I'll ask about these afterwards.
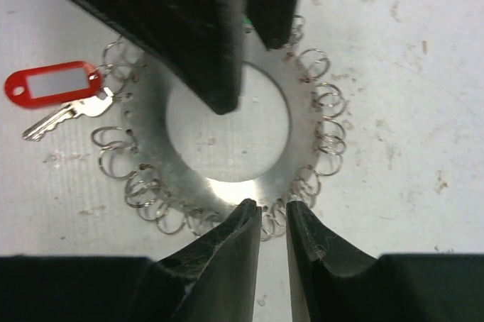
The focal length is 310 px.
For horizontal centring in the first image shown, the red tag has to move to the right.
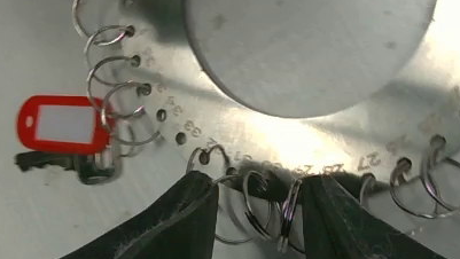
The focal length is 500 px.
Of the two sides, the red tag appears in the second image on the left.
